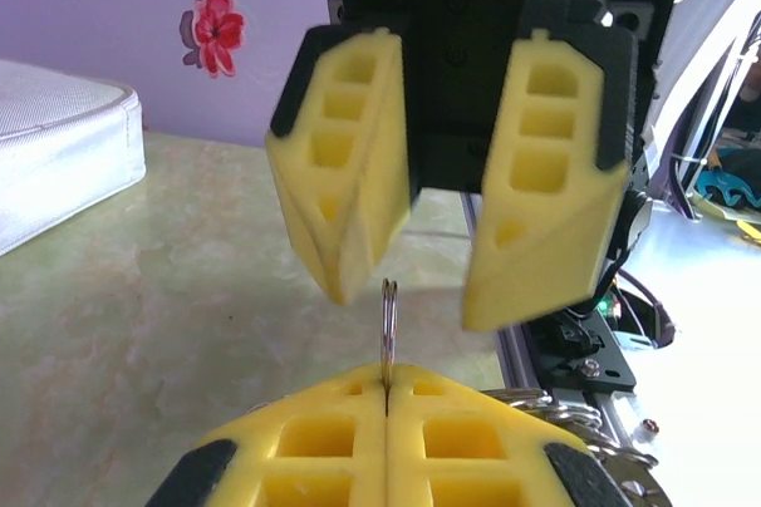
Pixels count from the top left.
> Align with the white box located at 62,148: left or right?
Left.
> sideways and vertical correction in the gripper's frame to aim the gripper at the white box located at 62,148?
Left 27.7 centimeters, then down 8.7 centimeters.
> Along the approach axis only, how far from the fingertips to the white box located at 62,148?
31.0 centimeters.
